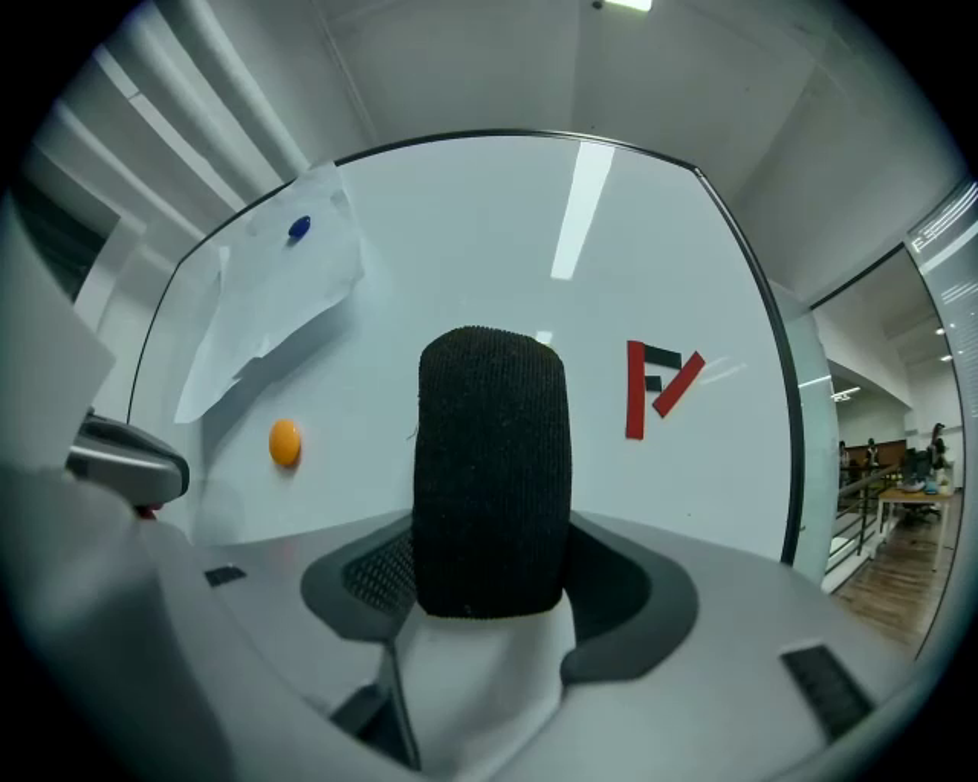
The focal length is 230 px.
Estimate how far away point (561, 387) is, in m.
0.097
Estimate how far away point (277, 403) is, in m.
0.132
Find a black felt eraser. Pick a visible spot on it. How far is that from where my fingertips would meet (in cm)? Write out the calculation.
Where the fingertips would meet: pixel (477, 502), depth ≈ 10.7 cm
Black felt eraser: pixel (491, 523), depth ≈ 7.9 cm
Forward = object depth - fingertip depth = 7.9 - 10.7 = -2.8 cm
Right of the fingertips ≈ 0.7 cm
Down from the fingertips ≈ -0.5 cm
Total distance = √(forward² + right² + down²) = √((-2.8)² + 0.7² + (-0.5)²) = 2.9 cm
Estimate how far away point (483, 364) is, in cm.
9.5
